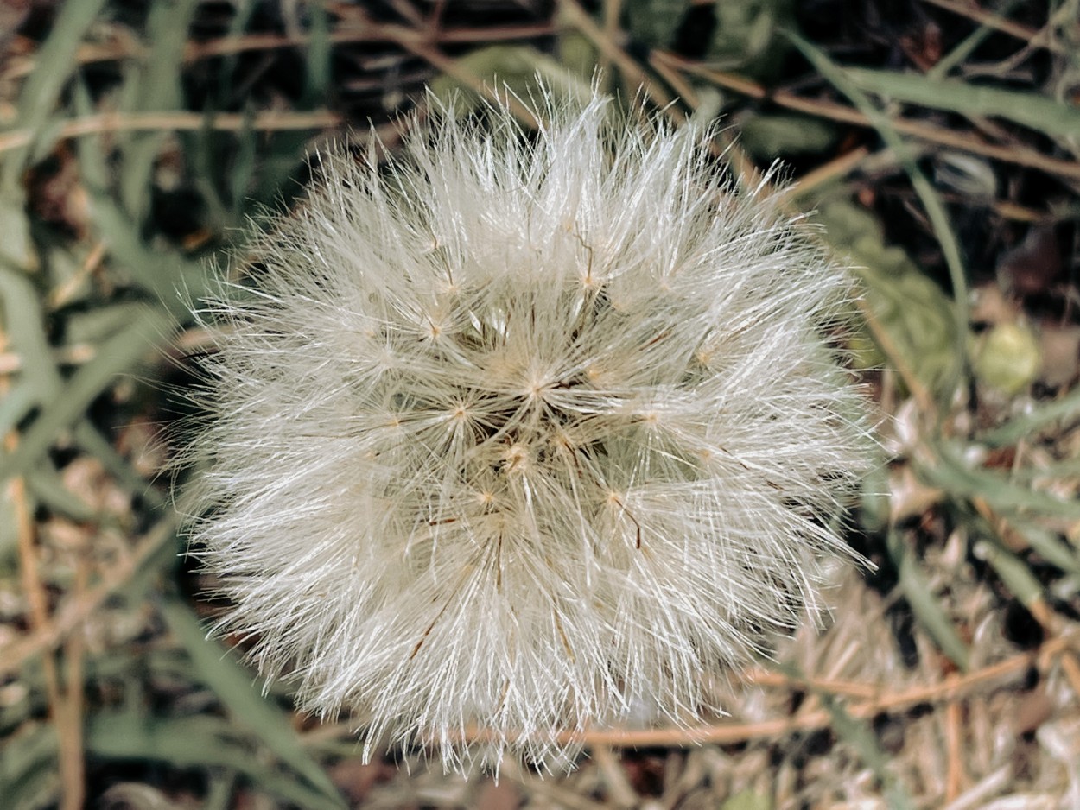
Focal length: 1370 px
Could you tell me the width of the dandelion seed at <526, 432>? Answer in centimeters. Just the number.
4.8
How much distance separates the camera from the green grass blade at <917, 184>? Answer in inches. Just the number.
4.7
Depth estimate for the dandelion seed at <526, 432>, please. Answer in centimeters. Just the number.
9.2
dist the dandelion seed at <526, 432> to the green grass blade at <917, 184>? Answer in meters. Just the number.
0.049
